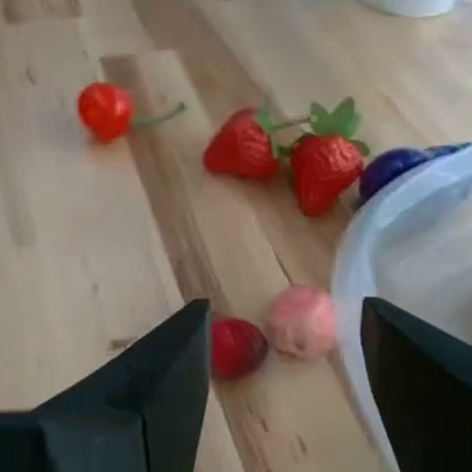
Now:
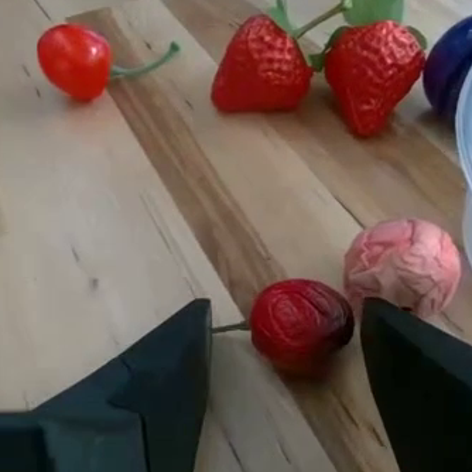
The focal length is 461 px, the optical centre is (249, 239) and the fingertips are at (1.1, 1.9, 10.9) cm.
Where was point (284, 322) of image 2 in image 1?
[224, 344]
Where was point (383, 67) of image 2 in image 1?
[329, 171]
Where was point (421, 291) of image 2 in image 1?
[310, 339]
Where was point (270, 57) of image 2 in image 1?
[249, 145]
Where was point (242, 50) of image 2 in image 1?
[230, 133]
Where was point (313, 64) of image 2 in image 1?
[280, 154]
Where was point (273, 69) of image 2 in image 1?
[249, 154]
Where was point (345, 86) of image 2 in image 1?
[301, 177]
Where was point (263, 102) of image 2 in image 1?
[240, 172]
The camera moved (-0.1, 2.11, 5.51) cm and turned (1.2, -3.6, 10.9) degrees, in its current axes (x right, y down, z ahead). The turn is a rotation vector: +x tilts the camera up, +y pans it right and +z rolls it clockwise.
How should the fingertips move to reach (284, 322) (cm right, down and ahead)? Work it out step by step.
In image 1: (224, 344)
Lens distortion: small
Corrected for the turn = (224, 344) rotated by (-1.2, 3.6, -10.9) degrees = (274, 354)
Parallax in y = 354 - 322 = 32 px
Pixels from centre = 354 - 239 = 115 px
Depth = (focal length * move down - pixels from centre * move ahead) / parallax = (461 * 2.11 - 115 * 5.51) / 32 = (972.71 - 633.65) / 32 = 339.06 / 32 = 10.6 cm
Right of the camera = (x - centre x) * depth / focal length = (284 - 249) * 10.6 / 461 = 0.8 cm
Down from the camera = (y - centre y) * depth / focal length = (322 - 239) * 10.6 / 461 = 1.9 cm
From the fingertips = (right, down, depth) - fingertips = (0.8, 1.9, 10.6) - (1.1, 1.9, 10.9) = (-0.3, 0.0, -0.3) cm
Between the fingers? yes
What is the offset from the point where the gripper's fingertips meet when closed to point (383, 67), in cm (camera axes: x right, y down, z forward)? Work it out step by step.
In image 1: (329, 171)
Lens distortion: small
Corrected for the turn = (329, 171) rotated by (-1.2, 3.6, -10.9) degrees = (345, 163)
Parallax in y = 163 - 67 = 96 px
Pixels from centre = 163 - 239 = -76 px
Depth = (focal length * move down - pixels from centre * move ahead) / parallax = (461 * 2.11 - (-76) * 5.51) / 96 = (972.71 - (-418.76)) / 96 = 1391.47 / 96 = 14.5 cm
Right of the camera = (x - centre x) * depth / focal length = (383 - 249) * 14.5 / 461 = 4.2 cm
Down from the camera = (y - centre y) * depth / focal length = (67 - 239) * 14.5 / 461 = -5.4 cm
From the fingertips = (right, down, depth) - fingertips = (4.2, -5.4, 14.5) - (1.1, 1.9, 10.9) = (3.1, -7.3, 3.6) cm
Between the fingers? no
